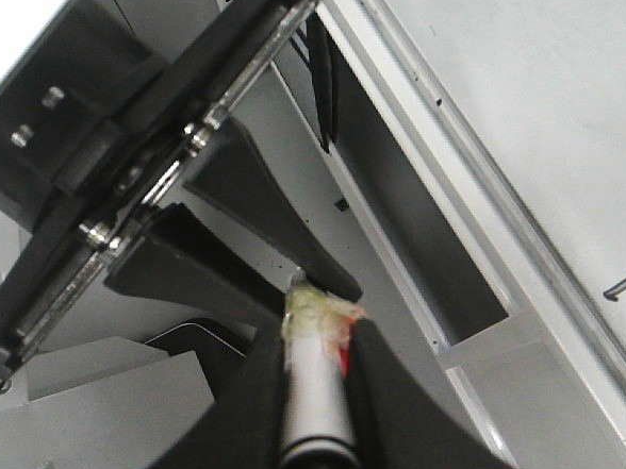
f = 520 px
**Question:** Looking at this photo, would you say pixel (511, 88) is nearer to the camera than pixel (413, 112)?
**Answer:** Yes

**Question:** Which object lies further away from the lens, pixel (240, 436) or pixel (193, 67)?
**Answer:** pixel (193, 67)

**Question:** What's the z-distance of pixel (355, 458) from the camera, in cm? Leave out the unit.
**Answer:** 7.7

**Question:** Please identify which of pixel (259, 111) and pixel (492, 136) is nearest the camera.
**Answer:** pixel (492, 136)

